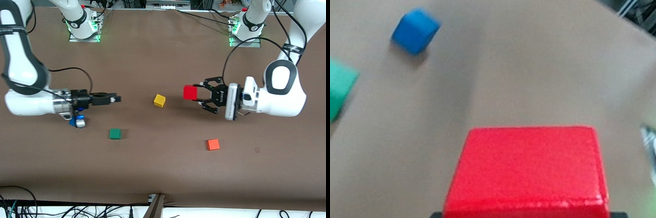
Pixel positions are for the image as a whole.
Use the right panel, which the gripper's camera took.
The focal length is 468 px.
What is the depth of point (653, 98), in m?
1.26
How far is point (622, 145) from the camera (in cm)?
96.8
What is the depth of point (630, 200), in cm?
83.4
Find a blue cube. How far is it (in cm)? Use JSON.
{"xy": [415, 30], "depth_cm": 76.0}
